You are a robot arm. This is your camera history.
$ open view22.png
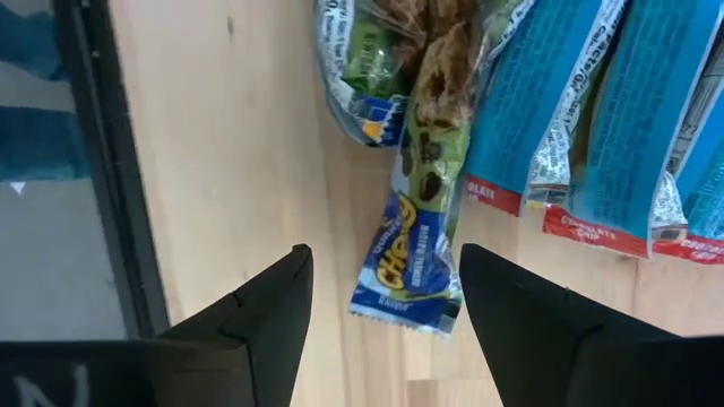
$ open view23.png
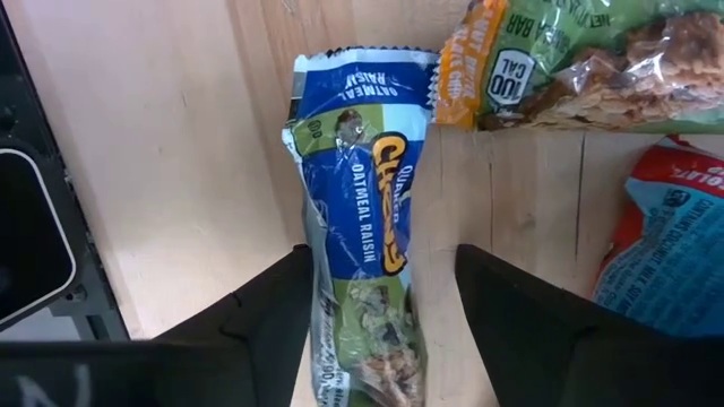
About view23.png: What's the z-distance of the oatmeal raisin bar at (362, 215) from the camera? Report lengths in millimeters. 75 millimetres.
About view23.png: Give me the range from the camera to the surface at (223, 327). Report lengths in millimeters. 61 millimetres.
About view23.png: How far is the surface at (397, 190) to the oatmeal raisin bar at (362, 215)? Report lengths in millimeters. 9 millimetres.
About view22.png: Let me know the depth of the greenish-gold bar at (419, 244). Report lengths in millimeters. 110 millimetres.
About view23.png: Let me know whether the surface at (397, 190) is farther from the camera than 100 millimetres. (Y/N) N.
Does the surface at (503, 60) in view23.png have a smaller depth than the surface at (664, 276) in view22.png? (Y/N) Y.
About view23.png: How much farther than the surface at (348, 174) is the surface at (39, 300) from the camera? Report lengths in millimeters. 30 millimetres.
